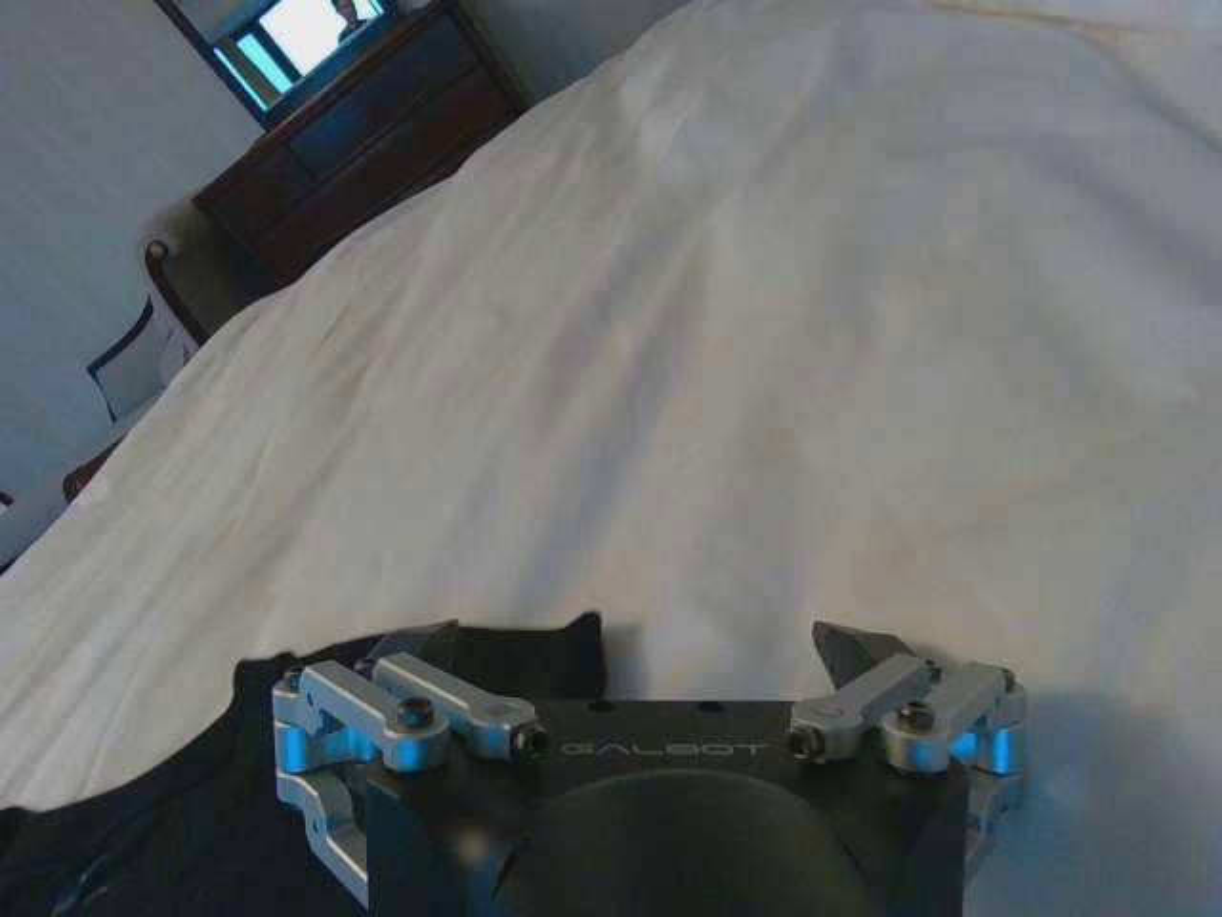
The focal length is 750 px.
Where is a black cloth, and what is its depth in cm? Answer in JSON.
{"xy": [197, 839], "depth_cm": 28.2}
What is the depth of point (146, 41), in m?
2.735
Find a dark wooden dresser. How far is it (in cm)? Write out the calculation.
Position in the image: (392, 128)
Edge pixels: (245, 249), (487, 44)
Size in pixels = √((487 − 245)² + (249 − 44)²) = 317 px
True size ≈ 112.4 cm
Depth = focal length × true size ÷ size in pixels = 750 × 112.4 ÷ 317 = 265.9 cm
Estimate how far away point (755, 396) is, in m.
0.296
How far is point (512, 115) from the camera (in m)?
2.525
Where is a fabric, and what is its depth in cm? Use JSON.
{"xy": [821, 316], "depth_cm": 30.1}
